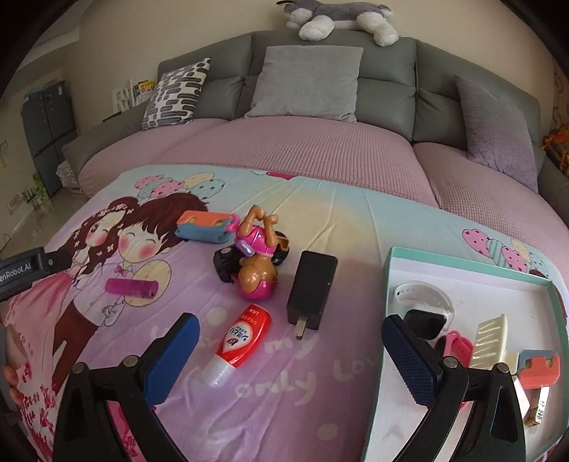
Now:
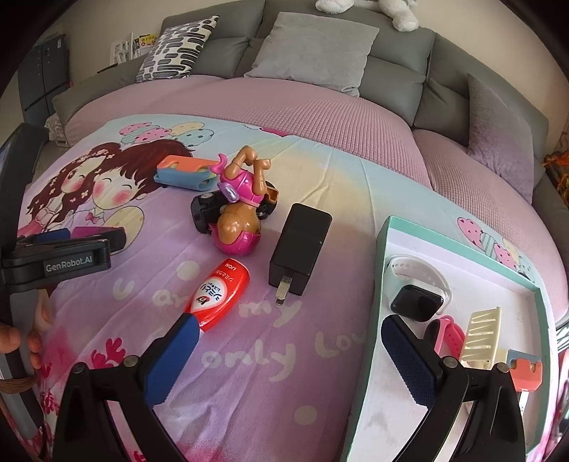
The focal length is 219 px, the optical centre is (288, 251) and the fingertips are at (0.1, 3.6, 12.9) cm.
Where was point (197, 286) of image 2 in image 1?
[226, 330]
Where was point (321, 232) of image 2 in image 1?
[329, 274]
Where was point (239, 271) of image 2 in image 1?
[262, 314]
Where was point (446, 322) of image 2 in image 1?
[453, 336]
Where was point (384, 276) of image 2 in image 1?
[389, 305]
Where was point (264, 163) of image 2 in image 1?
[272, 218]
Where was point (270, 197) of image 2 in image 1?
[282, 246]
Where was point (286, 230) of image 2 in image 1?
[298, 277]
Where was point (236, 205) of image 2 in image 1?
[253, 257]
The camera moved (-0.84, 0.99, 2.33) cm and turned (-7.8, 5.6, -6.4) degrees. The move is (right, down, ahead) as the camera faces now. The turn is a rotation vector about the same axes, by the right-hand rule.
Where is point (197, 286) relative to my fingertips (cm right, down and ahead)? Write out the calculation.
Same point in image 1: (226, 330)
Lens distortion: small
With the camera's turn undone = (226, 330) rotated by (7.8, -5.6, 6.4) degrees = (198, 291)
Parallax in y = 291 - 286 = 5 px, too small to triangulate
Estimated depth ~ 15.0 cm
Right of the camera ~ -6.7 cm
Down from the camera ~ 2.6 cm
Offset = (right, down, depth) - fingertips = (-6.7, 2.6, 15.0) - (0.1, 3.6, 12.9) = (-6.8, -1.0, 2.1) cm
Would closing now pinch that exact spot? no
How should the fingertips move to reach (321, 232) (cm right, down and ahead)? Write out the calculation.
Same point in image 1: (329, 274)
Lens distortion: small
With the camera's turn undone = (329, 274) rotated by (7.8, -5.6, 6.4) degrees = (306, 247)
Parallax in x = 306 - 321 = -15 px
Pixels from centre = 306 - 288 = 18 px
Depth = (focal length * move right - pixels from centre * move ahead) / parallax = (219 * (-0.84) - 18 * 2.33) / (-15) = (-183.96 - 41.94) / (-15) = -225.9 / (-15) = 15.1 cm
Right of the camera = (x - centre x) * depth / focal length = (321 - 288) * 15.1 / 219 = 2.3 cm
Down from the camera = (y - centre y) * depth / focal length = (232 - 251) * 15.1 / 219 = -1.3 cm
Offset = (right, down, depth) - fingertips = (2.3, -1.3, 15.1) - (0.1, 3.6, 12.9) = (2.2, -4.9, 2.2) cm
Would closing now pinch that exact spot? no
